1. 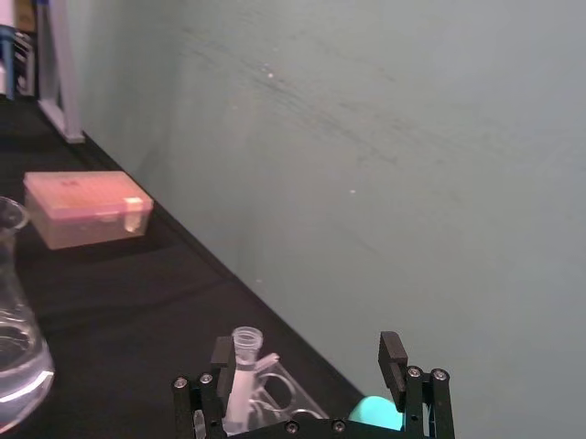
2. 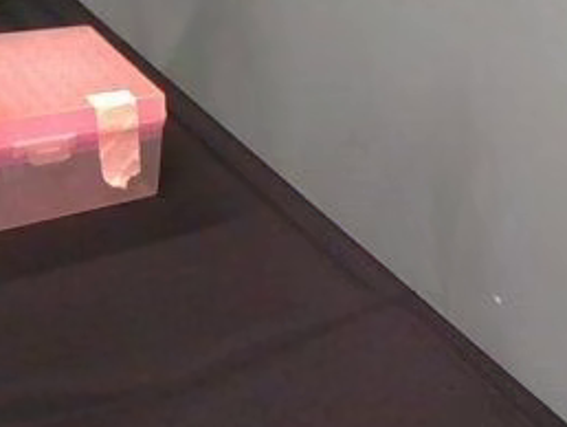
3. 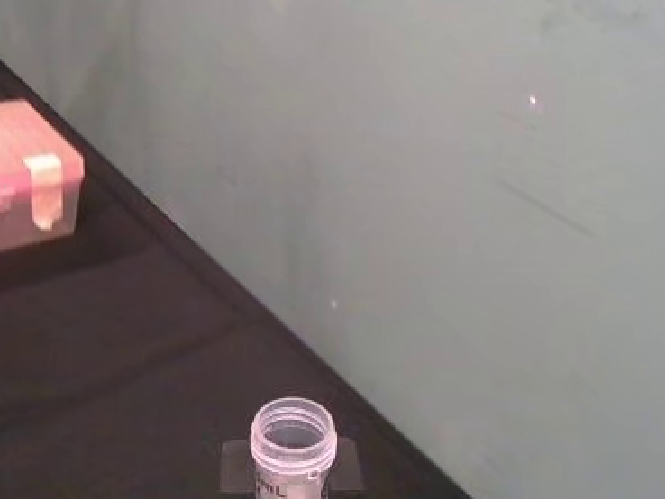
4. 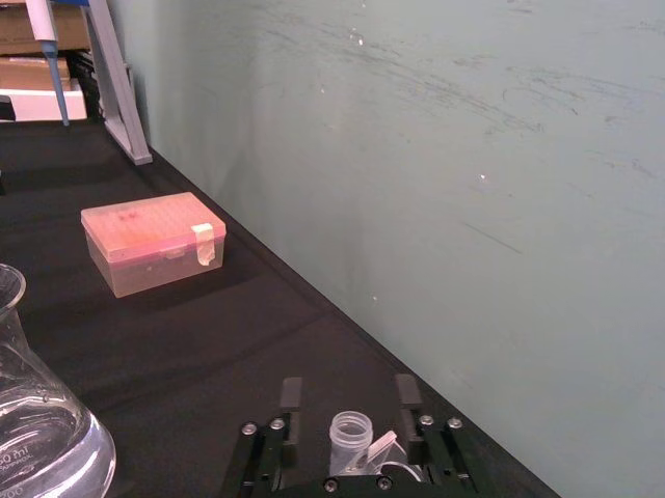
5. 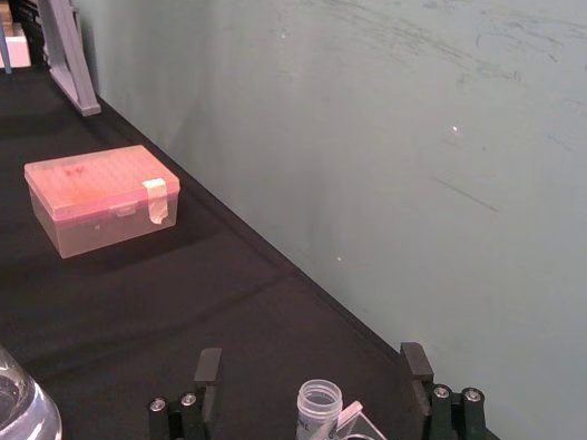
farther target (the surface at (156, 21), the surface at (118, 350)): surface at (156, 21)
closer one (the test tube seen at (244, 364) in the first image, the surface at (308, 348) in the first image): test tube seen at (244, 364) in the first image
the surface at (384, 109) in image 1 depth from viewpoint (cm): 68.5
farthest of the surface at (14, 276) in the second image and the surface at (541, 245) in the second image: surface at (541, 245) in the second image
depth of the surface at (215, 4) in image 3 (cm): 90.3
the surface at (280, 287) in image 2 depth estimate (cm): 39.4
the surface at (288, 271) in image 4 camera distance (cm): 46.6
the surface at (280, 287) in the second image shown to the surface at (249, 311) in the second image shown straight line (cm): 2.2
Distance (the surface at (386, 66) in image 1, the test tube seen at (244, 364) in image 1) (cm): 62.0
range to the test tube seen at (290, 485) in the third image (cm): 14.8
